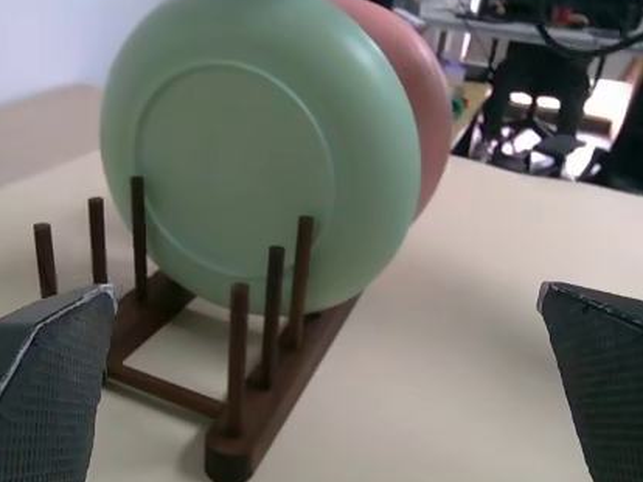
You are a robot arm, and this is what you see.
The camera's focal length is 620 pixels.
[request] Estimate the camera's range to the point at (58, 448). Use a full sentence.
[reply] Seen from the camera, the point at (58, 448) lies at a depth of 7.5 centimeters.
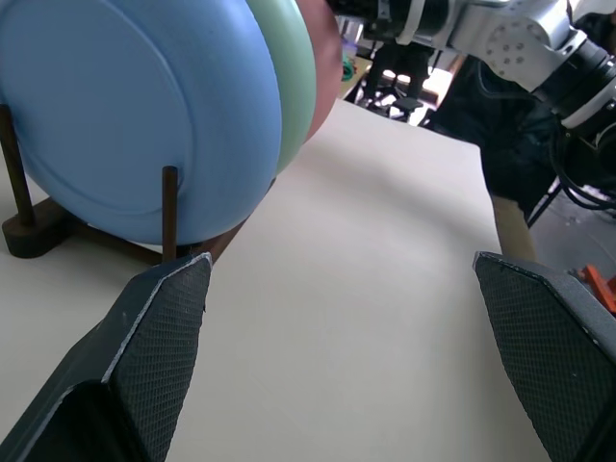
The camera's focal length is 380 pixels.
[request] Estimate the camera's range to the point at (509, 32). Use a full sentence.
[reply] Seen from the camera, the point at (509, 32) lies at a depth of 34.1 centimeters.
